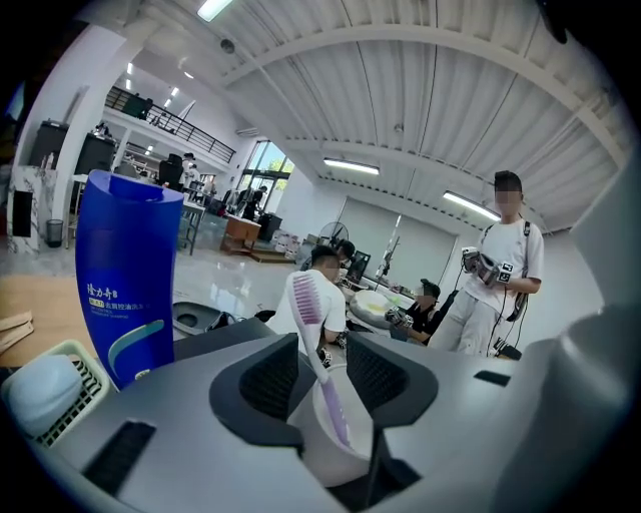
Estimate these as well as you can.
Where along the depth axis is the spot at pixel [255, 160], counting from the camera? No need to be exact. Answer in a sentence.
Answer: Looking through the camera, the spot at pixel [255, 160] is about 513 cm away.
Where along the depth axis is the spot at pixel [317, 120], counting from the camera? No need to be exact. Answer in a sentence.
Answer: Looking through the camera, the spot at pixel [317, 120] is about 207 cm away.
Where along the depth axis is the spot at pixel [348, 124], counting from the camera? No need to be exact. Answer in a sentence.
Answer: Looking through the camera, the spot at pixel [348, 124] is about 195 cm away.
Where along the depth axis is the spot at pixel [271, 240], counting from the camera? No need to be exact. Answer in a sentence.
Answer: Looking through the camera, the spot at pixel [271, 240] is about 433 cm away.
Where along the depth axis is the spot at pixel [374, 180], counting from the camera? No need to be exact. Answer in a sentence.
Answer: Looking through the camera, the spot at pixel [374, 180] is about 350 cm away.
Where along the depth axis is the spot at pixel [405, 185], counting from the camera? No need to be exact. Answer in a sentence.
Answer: Looking through the camera, the spot at pixel [405, 185] is about 308 cm away.
